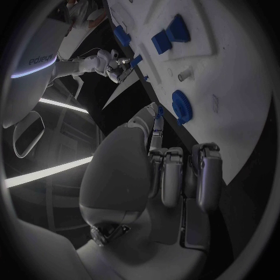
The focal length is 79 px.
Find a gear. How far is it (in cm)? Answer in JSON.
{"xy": [182, 107], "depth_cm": 13.9}
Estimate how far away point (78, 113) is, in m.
2.135
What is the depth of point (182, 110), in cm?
14.2
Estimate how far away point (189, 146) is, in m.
0.268
